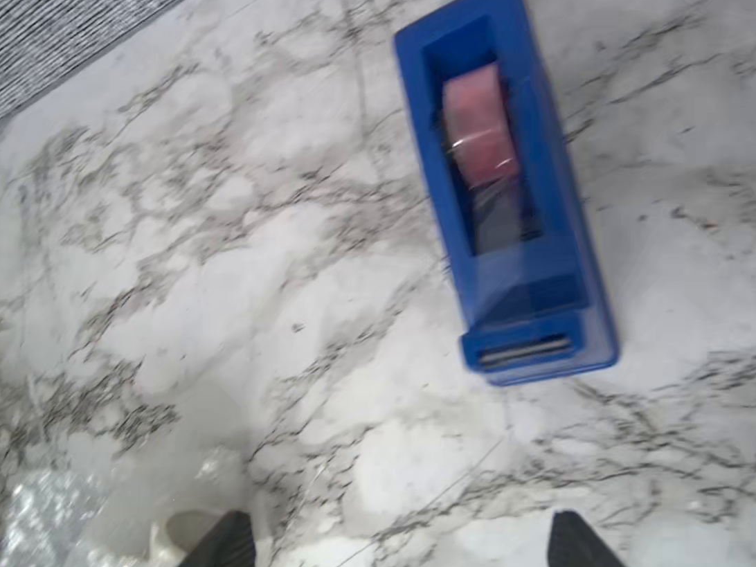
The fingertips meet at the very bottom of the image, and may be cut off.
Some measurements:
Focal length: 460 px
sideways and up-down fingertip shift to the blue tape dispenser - Right 3 cm, up 5 cm.
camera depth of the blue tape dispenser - 17 cm.
